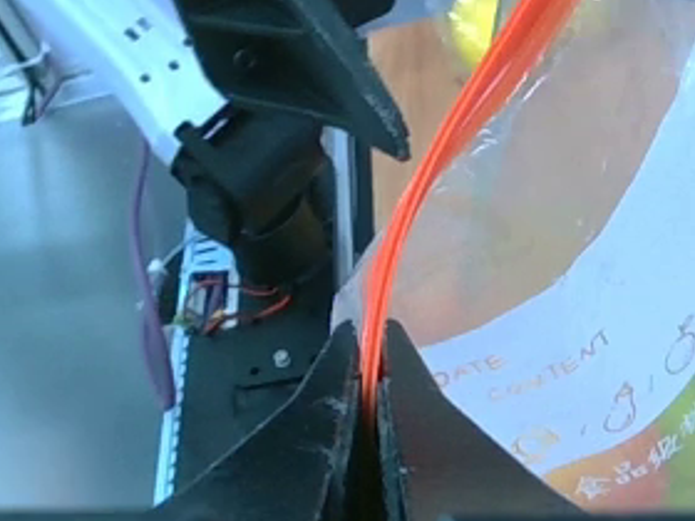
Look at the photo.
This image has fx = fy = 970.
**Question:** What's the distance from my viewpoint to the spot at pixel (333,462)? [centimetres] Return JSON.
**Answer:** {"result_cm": 8.9}

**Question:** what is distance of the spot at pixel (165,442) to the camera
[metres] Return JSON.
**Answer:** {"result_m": 0.619}

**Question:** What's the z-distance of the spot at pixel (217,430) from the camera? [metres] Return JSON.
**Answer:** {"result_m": 0.611}

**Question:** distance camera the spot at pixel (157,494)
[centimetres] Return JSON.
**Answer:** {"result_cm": 59.6}

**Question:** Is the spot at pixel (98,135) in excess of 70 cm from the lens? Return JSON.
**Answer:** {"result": true}

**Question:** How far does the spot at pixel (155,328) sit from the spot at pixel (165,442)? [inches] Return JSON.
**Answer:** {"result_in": 3.6}

